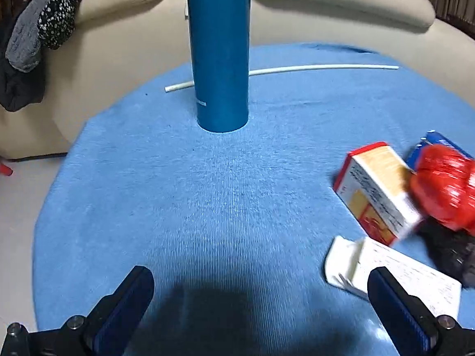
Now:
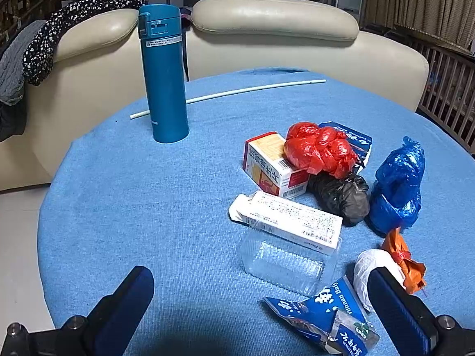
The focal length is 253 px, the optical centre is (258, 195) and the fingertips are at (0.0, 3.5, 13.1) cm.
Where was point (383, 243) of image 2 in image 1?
out of view
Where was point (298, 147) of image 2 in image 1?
[444, 190]
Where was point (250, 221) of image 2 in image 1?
[359, 293]
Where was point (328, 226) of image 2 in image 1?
[448, 297]
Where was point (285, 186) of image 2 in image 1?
[404, 235]
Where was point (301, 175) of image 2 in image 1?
[424, 221]
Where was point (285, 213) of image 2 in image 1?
[405, 280]
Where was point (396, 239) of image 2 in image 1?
out of view
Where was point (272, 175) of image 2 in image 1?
[390, 219]
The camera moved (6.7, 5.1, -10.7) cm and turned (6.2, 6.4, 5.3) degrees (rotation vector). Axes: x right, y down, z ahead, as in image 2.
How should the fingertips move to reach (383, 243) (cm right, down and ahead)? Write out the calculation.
Match in image 1: out of view, so can't triangulate
Estimated depth ≈ 24.5 cm
Right of the camera ≈ 13.6 cm
Down from the camera ≈ 5.2 cm
Offset = (right, down, depth) - fingertips = (13.6, 5.2, 24.5) - (0.0, 3.5, 13.1) = (13.6, 1.7, 11.4) cm
Between the fingers? no
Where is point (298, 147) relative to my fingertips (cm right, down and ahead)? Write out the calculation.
Match in image 1: (444, 190)
Lens distortion: too large to triangulate
Estimated depth ≈ 25.6 cm
Right of the camera ≈ 4.2 cm
Down from the camera ≈ -5.0 cm
Offset = (right, down, depth) - fingertips = (4.2, -5.0, 25.6) - (0.0, 3.5, 13.1) = (4.2, -8.5, 12.5) cm
Between the fingers? no
